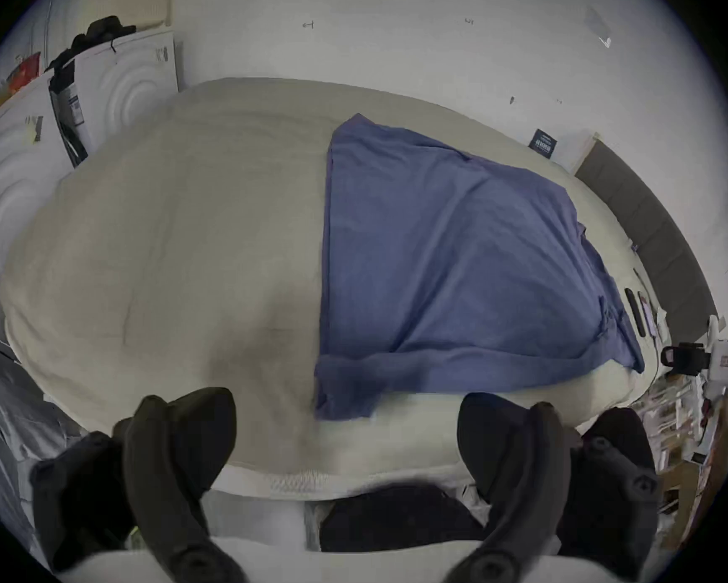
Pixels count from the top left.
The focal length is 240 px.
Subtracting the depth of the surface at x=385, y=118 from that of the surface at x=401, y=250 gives -22.8 cm.
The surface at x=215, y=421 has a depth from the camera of 6.9 cm.
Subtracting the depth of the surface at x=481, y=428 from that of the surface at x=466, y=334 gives 13.1 cm.
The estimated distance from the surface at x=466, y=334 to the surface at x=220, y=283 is 22.3 cm.
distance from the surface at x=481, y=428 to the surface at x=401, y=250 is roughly 19.0 cm
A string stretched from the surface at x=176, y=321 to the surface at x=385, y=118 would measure 57.6 cm.
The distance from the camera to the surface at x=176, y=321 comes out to 15.2 cm.
